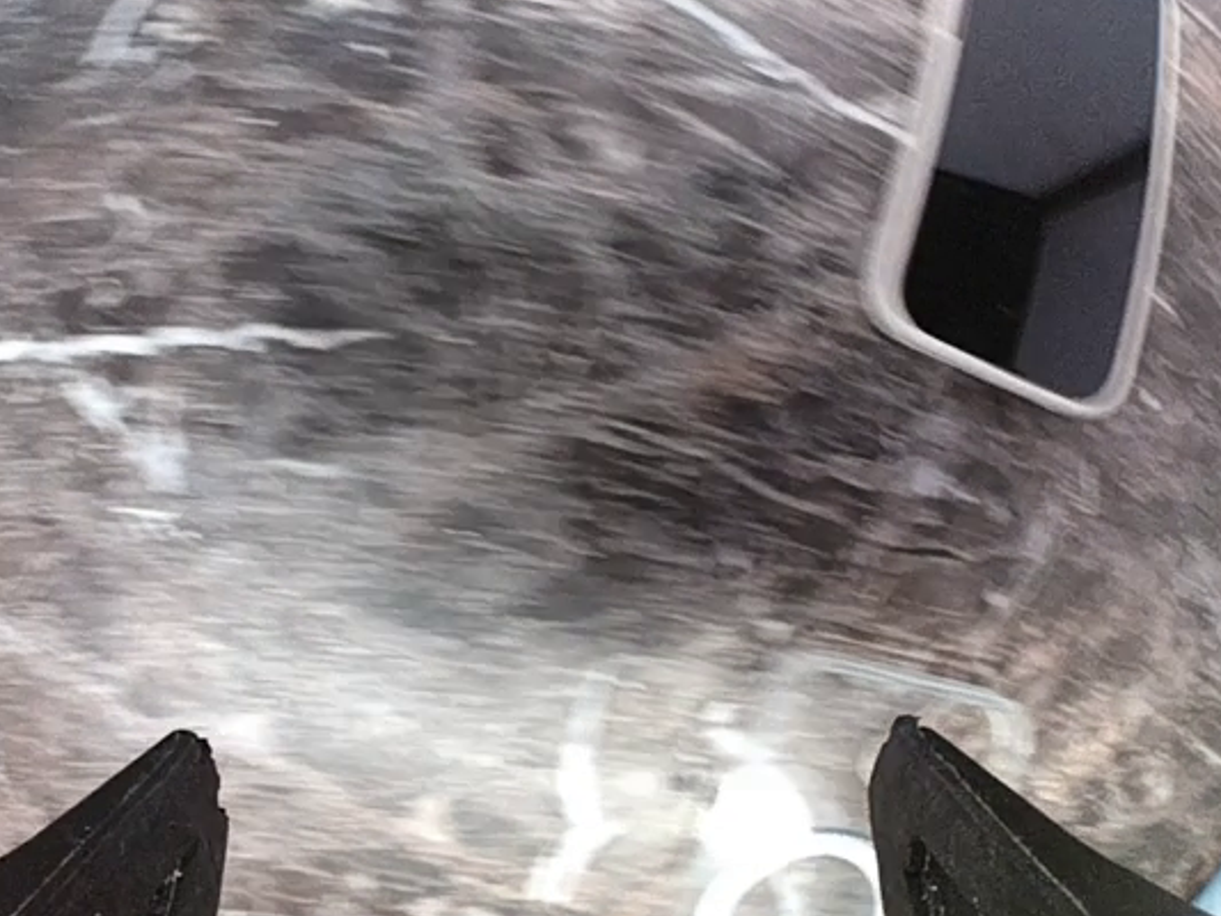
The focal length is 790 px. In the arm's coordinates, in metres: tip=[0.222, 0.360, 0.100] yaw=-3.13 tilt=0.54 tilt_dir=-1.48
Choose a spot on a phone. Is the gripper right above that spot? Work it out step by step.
Phone: at (1013, 262)
Where the gripper would land: (568, 640)
Offset right in the picture ≈ 0.111 m
Offset up in the picture ≈ 0.089 m
Picture right, in the arm's axes = (cos(yaw), sin(yaw)) = (cos(-3.13), sin(-3.13)) = (-1.000, -0.012)
Picture up, in the arm's axes = (-sin(yaw), cos(yaw)) = (0.012, -1.000)
Move = offset right · picture right + offset up · picture up = 0.111 · (-1.000, -0.012) + 0.089 · (0.012, -1.000) = (-0.110, -0.090) m
Goal = tip + move = (0.222, 0.360) + (-0.110, -0.090) = (0.112, 0.270) m
Distance to move = √((-0.110)² + (-0.090)²) = 0.142 m
Lined up (within 0.02 m)? 0.142 ≥ 0.02, so no
